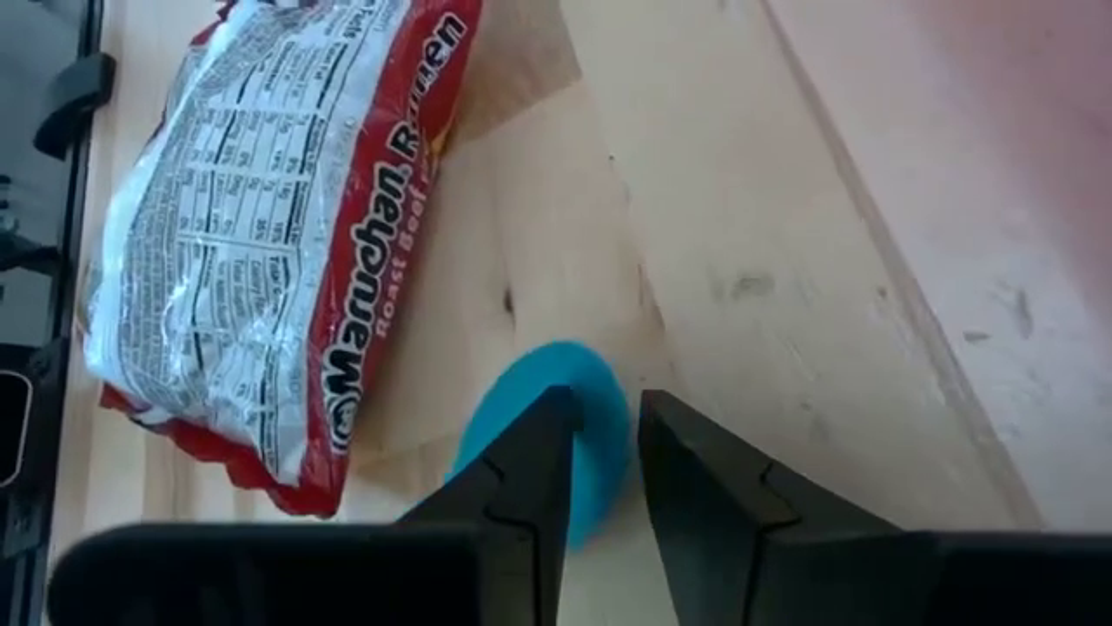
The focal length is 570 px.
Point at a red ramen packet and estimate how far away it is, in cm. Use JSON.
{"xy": [252, 263], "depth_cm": 12.3}
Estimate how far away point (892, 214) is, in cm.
10.0
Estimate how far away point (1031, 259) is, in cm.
8.9
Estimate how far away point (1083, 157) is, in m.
0.089
